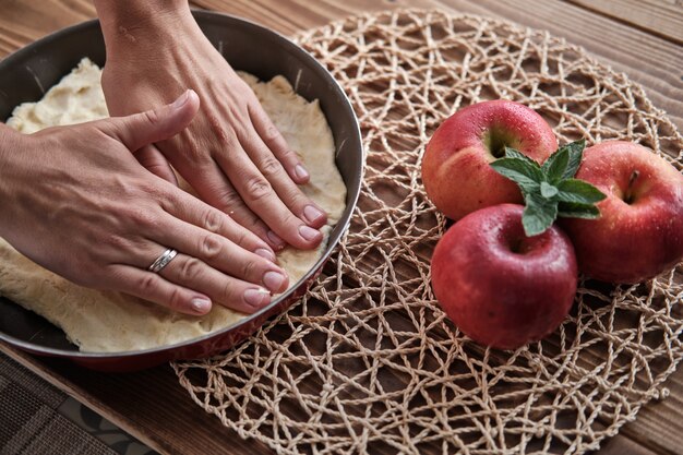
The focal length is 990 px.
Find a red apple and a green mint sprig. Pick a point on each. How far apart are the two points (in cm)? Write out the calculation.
Red apple: pixel (503, 277), depth ≈ 49.8 cm
Green mint sprig: pixel (550, 187), depth ≈ 52.3 cm
Gap across the image ≈ 5.5 cm
Depth gap = 52.3 - 49.8 = 2.5 cm
Total distance = √(gap across the image² + depth gap²) = √(5.5² + 2.5²) = 6.0 cm
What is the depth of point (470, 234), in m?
0.51
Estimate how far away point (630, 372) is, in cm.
54.2
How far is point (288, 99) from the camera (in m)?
0.66
